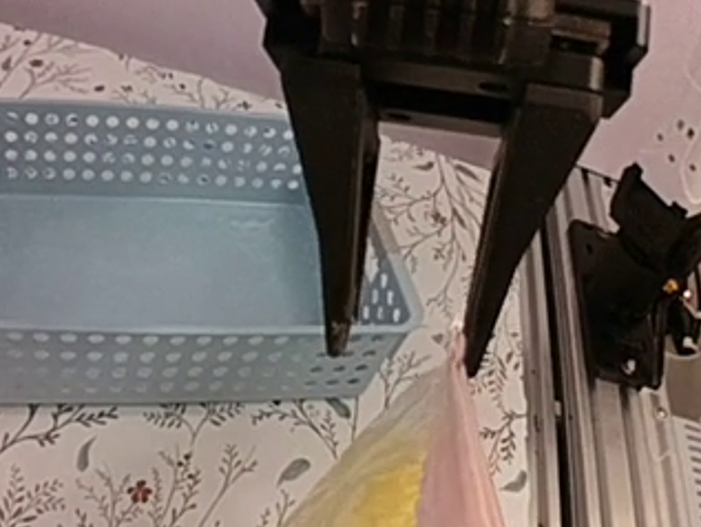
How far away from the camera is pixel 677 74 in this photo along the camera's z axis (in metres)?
0.722

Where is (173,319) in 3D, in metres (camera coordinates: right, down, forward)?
(-0.119, 0.038, 0.498)

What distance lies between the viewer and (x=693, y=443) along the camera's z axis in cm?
55.0

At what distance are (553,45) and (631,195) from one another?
16.93 inches

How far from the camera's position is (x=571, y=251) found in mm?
694

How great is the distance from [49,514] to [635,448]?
411 mm

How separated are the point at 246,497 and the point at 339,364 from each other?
0.318ft

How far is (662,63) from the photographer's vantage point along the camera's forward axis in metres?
0.719

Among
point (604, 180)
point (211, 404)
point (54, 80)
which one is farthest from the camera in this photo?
point (604, 180)

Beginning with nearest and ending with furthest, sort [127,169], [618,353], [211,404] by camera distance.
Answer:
1. [211,404]
2. [127,169]
3. [618,353]

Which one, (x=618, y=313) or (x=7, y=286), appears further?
(x=618, y=313)

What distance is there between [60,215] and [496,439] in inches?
13.92

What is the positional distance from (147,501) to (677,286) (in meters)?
0.450

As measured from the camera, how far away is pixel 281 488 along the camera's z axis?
0.432 metres

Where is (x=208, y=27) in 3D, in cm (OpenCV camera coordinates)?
(-15.0, -24.7, 76.0)

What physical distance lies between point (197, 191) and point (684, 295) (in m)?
0.442

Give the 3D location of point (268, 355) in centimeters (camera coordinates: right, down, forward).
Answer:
(-4.7, 5.2, 42.7)

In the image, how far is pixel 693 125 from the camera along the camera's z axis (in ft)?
1.596

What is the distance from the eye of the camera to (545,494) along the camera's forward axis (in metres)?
0.485

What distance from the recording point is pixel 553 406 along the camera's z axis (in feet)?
1.784

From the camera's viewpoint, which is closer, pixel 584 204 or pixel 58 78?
pixel 58 78

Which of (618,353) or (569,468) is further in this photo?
(618,353)

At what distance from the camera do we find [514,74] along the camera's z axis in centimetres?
17.1
